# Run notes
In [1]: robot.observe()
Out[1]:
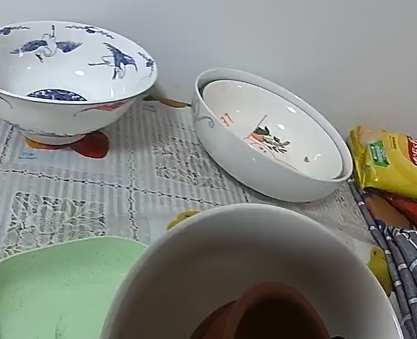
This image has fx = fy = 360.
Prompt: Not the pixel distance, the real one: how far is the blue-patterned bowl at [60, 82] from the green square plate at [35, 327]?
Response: 0.283 meters.

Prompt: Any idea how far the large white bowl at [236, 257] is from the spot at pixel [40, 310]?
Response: 0.140 meters.

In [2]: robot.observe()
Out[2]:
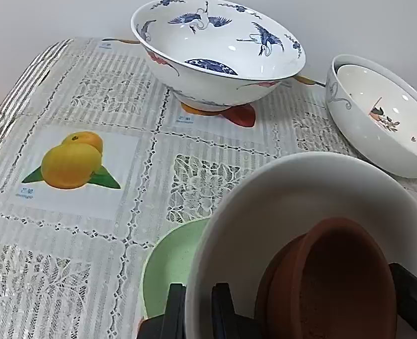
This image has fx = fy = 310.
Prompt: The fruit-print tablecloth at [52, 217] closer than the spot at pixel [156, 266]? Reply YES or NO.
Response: NO.

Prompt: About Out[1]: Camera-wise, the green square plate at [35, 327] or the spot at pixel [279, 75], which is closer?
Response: The green square plate at [35, 327].

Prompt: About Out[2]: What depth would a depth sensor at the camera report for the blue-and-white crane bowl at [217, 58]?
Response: 0.366 meters.

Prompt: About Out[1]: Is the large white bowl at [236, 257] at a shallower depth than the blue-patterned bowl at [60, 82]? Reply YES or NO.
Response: YES.

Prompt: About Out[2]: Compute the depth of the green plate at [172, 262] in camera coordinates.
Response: 0.195 meters.

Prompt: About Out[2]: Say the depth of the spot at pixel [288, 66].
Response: 0.302 meters.

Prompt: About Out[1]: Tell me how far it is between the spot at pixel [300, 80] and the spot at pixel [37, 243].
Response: 0.412 meters.

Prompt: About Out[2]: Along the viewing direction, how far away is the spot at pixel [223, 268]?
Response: 0.108 meters.

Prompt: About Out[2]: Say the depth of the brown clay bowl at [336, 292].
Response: 0.119 meters.

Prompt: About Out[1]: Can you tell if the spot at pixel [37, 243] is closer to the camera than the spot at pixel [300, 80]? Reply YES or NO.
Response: YES.

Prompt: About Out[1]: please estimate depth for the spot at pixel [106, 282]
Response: 0.227 meters.

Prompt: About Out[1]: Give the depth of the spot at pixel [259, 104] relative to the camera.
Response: 0.477 meters.

